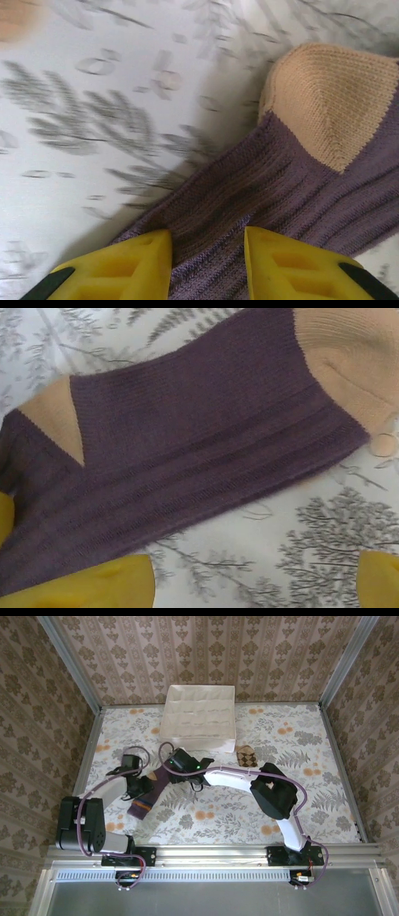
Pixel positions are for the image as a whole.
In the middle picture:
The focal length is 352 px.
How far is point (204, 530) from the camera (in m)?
0.162
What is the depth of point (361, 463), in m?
0.157
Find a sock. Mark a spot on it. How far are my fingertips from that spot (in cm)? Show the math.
Where the fingertips would meet: pixel (255, 569), depth ≈ 9.3 cm
Sock: pixel (203, 427), depth ≈ 16.5 cm
Forward = object depth - fingertip depth = 16.5 - 9.3 = 7.2 cm
Right of the fingertips ≈ -2.3 cm
Down from the fingertips ≈ -3.9 cm
Total distance = √(forward² + right² + down²) = √(7.2² + (-2.3)² + (-3.9)²) = 8.5 cm
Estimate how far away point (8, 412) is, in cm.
17.5
